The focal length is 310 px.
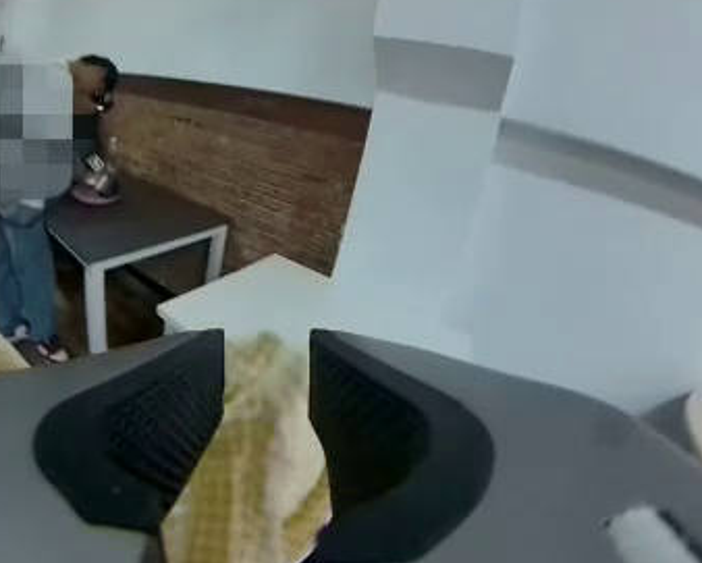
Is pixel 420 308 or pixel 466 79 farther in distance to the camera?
pixel 420 308

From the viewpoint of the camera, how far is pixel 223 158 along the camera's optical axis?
1432 mm

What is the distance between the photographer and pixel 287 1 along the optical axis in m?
0.952

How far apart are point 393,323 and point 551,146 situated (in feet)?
2.725

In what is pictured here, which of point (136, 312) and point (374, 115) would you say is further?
point (136, 312)

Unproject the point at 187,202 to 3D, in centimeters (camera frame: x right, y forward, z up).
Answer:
(-90.4, 155.7, 40.7)

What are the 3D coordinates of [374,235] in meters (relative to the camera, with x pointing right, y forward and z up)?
(0.088, 1.151, 0.161)

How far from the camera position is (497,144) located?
3.425 ft

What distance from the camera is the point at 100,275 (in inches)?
36.17

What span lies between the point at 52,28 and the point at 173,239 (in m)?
2.683

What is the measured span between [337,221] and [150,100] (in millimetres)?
1402

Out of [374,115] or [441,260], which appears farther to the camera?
[441,260]

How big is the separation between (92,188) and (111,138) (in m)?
0.747

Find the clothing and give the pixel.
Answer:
(231,549)

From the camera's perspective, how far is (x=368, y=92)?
3.450 ft

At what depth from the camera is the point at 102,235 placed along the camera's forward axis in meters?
1.010

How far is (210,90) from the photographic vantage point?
129.4 centimetres

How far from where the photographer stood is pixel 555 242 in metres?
1.118
